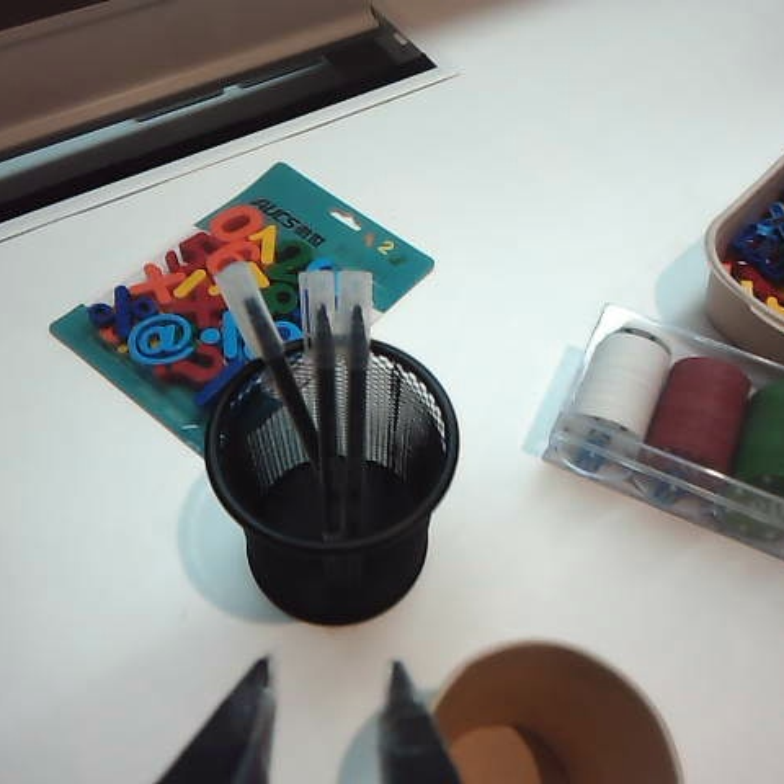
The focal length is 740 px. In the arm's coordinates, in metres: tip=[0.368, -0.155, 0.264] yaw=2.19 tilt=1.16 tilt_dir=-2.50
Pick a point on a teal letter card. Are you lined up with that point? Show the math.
Teal letter card: pixel (193, 312)
Spot straight below the gripper: below the image
Gap right in the image ≈ -0.111 m
Gap up in the image ≈ 0.249 m
Image right, in the arm's axes = (cos(yaw), sin(yaw)) = (cos(2.19), sin(2.19)) = (-0.580, 0.814)
Image up, in the arm's axes = (-sin(yaw), cos(yaw)) = (-0.814, -0.580)
Move = gap right * image right + gap up * image up = -0.111 * (-0.580, 0.814) + 0.249 * (-0.814, -0.580) = (-0.138, -0.235) m
Target = tip + move = (0.368, -0.155) + (-0.138, -0.235) = (0.230, -0.390) m
Length of the move = sqrt((-0.138)^2 + (-0.235)^2) = 0.273 m
Lined up (within 0.02 m)? 0.273 >= 0.02, so no
